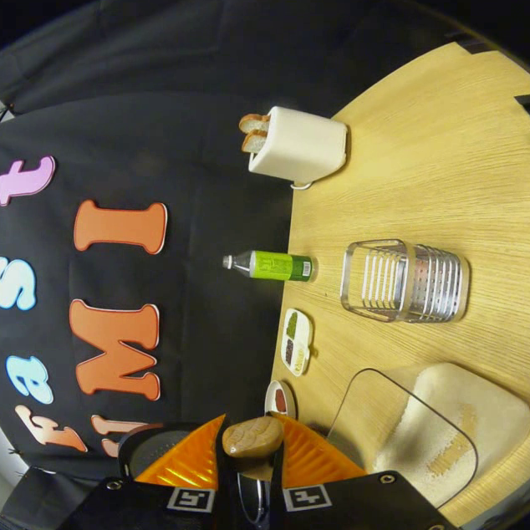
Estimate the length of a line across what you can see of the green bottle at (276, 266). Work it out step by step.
Actual size: about 19.4 cm
Edge pixels: (223, 261), (312, 270)
Size in pixels = sqrt((312 - 223)^2 + (270 - 261)^2) = 89 px
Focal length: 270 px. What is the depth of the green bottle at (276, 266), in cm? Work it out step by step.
Distance = focal length * actual size / size in pixels = 270 * 19.4 / 89 = 58.9 cm
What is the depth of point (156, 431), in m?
0.407
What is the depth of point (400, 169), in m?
0.296
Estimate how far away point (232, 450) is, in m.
0.099
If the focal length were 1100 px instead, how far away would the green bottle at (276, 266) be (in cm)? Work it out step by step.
Distance = focal length * actual size / size in pixels = 1100 * 19.4 / 89 = 239.8 cm
